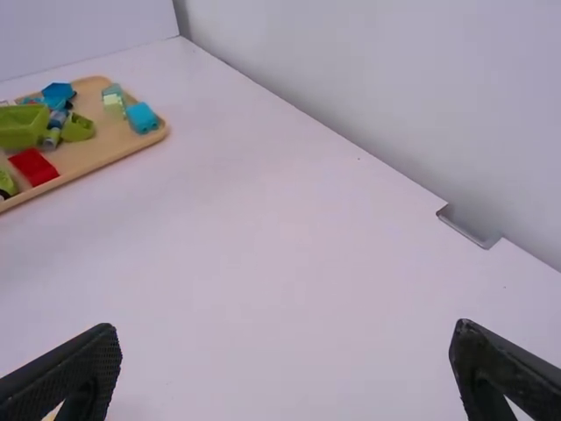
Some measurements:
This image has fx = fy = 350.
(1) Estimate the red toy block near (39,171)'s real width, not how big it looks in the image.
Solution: 3.1 centimetres
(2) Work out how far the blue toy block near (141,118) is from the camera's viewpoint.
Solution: 49.5 centimetres
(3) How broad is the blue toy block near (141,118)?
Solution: 3.7 centimetres
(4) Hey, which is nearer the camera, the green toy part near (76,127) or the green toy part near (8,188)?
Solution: the green toy part near (8,188)
